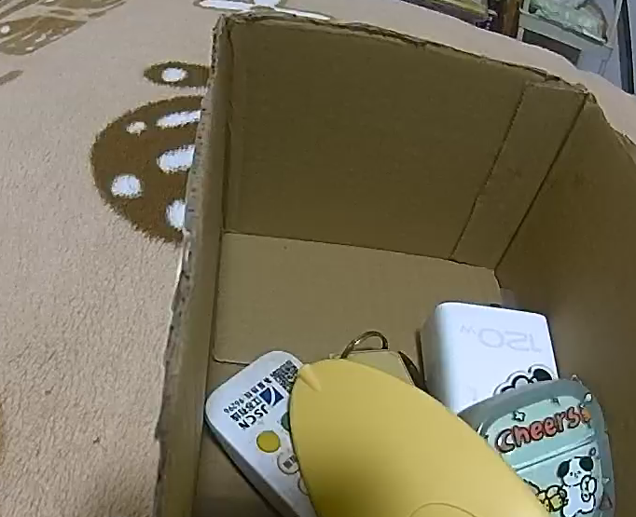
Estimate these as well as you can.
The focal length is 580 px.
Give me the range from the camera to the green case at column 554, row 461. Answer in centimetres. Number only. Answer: 15.6
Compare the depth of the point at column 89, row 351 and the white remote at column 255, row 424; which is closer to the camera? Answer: white remote at column 255, row 424
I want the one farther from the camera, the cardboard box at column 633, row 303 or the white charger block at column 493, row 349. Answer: white charger block
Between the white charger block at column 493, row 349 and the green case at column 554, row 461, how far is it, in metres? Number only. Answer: 0.057
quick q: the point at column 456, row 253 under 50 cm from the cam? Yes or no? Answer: Yes.
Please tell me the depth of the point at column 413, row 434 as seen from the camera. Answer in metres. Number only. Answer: 0.155
